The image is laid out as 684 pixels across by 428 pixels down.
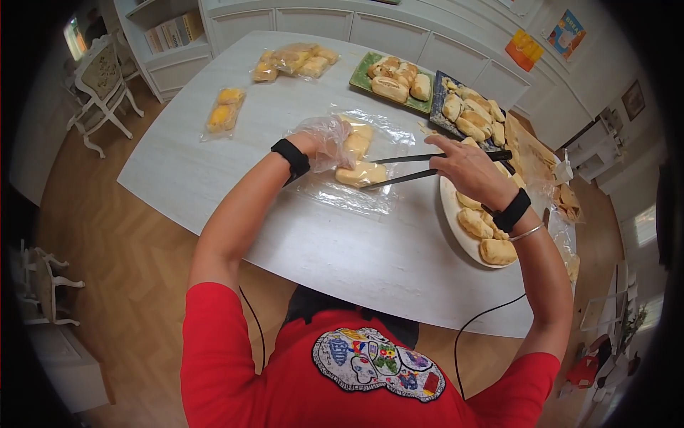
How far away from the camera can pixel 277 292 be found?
3.285 ft

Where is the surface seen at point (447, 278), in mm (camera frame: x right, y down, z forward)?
(215, 130, 398)

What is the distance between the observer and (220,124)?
416 mm

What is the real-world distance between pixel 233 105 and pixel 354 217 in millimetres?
399

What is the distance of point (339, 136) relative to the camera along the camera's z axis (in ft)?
1.16

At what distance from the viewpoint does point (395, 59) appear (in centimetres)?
53.9

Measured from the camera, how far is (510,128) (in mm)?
566

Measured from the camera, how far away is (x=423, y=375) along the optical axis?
211 millimetres

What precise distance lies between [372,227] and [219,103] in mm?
478

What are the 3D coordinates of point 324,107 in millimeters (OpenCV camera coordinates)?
(-44, -260, 481)

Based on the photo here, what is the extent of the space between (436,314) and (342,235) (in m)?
0.24

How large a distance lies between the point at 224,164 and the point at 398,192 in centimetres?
37.3

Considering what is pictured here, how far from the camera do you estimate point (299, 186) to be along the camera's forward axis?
410 millimetres

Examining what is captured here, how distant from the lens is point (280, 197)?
1.315 ft

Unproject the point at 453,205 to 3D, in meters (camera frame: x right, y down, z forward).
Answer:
(0.240, -0.022, 0.430)

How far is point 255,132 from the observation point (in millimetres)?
434

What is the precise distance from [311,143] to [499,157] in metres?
0.29

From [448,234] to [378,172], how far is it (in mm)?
200
